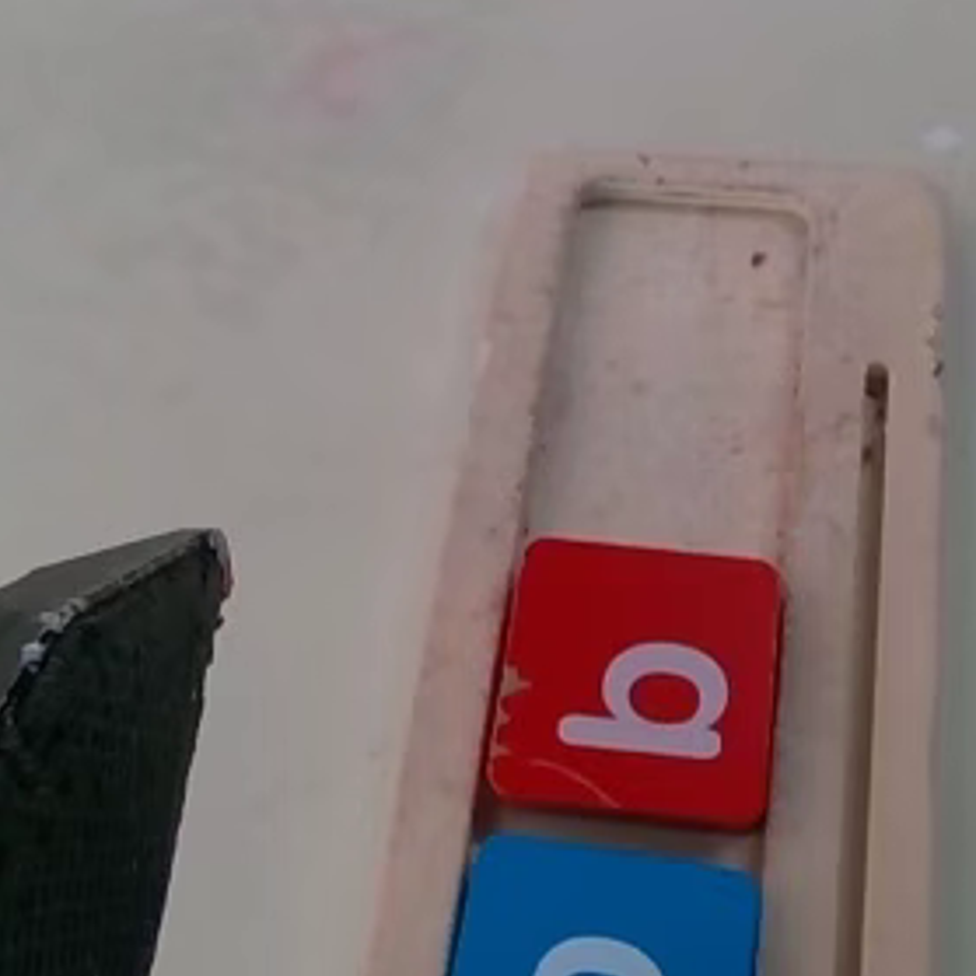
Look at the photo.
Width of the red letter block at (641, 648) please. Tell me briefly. Looks like 3.1 cm.
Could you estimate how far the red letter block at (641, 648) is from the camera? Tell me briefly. Roughly 15.7 cm from the viewpoint.
